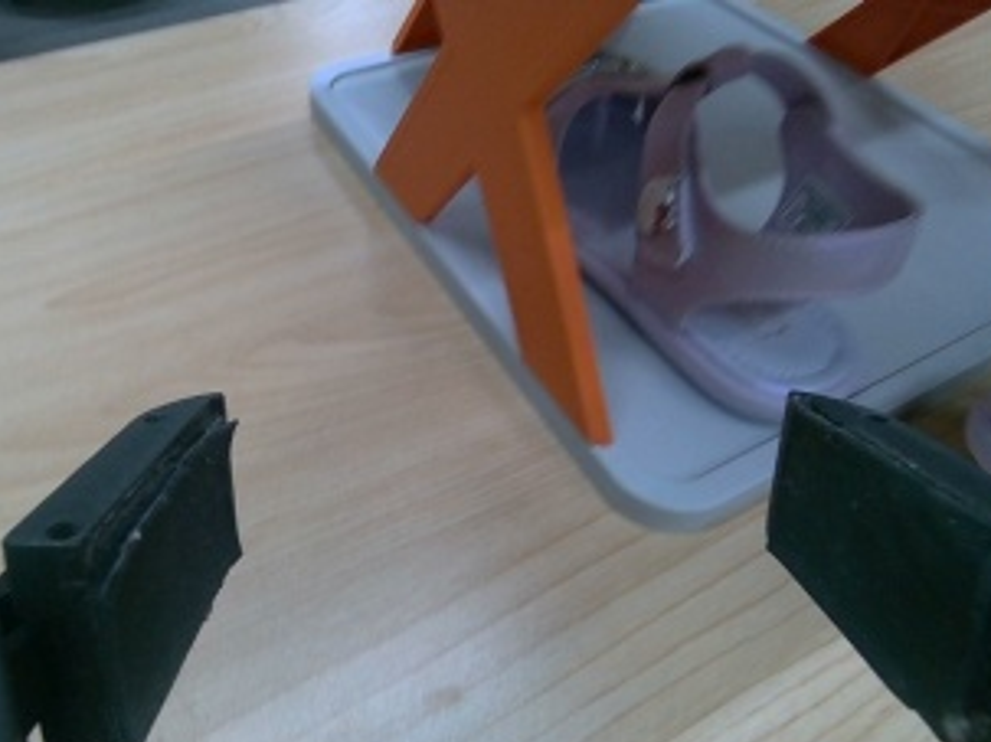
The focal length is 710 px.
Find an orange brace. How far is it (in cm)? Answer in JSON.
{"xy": [515, 40], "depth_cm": 16.1}
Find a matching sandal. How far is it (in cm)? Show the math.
Pixel: (717, 286)
Endpoints: (629, 318), (828, 119)
Apparent size = sqrt((828 - 629)^2 + (318 - 119)^2) = 281 px
True size: about 8.2 cm
Distance = focal length * true size / apparent size = 710 * 8.2 / 281 = 20.7 cm
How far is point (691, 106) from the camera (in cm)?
19.7
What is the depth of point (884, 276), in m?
0.18
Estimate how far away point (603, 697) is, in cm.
17.2
